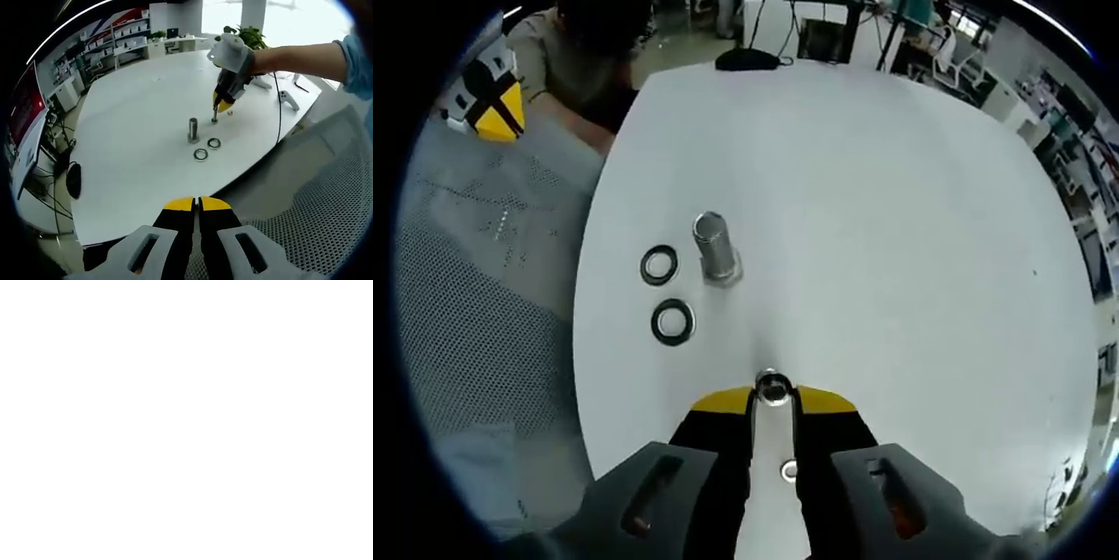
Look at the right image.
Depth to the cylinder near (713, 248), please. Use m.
0.130

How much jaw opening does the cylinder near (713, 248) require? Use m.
0.018

